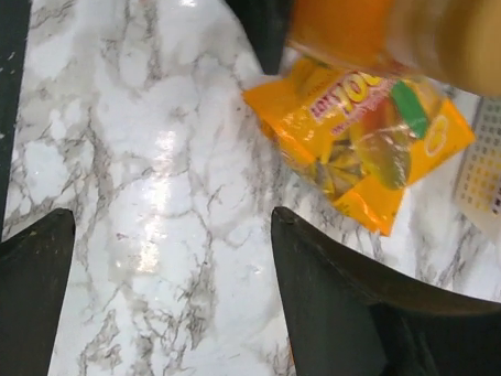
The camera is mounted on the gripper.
<question>If you were aiming the camera, would you swing it left or right to put the yellow-orange snack bag @ [363, 135] dead centre?</question>
<answer>Right.</answer>
<question>If the image were mistakenly rotated 180 degrees, which side of centre would the yellow-orange snack bag @ [363, 135] land on, right or left?</question>
<answer>Left.</answer>
<question>Panning which way, right or left, would carry the white fruit basket @ [498, 169] out of view before it ever reaches the centre?</question>
<answer>Left.</answer>
